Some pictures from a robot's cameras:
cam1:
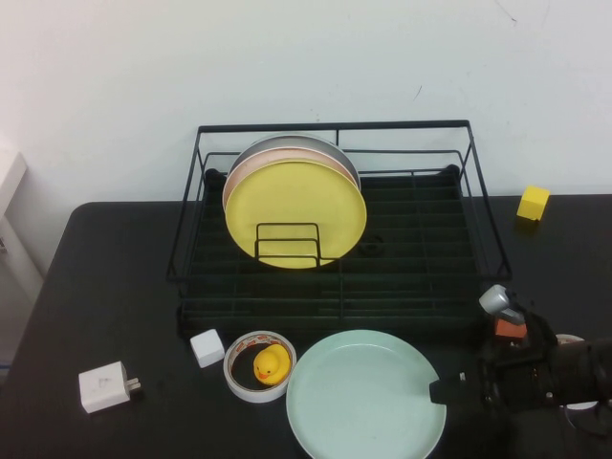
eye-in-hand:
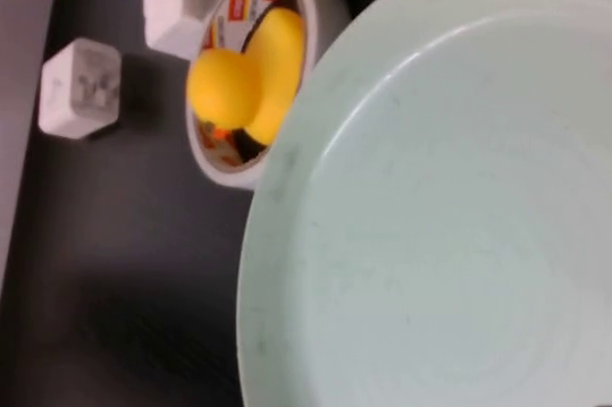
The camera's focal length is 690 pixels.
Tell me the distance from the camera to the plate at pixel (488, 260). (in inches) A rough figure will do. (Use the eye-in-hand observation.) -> Approximately 8 inches.
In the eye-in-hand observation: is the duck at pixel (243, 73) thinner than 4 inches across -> Yes
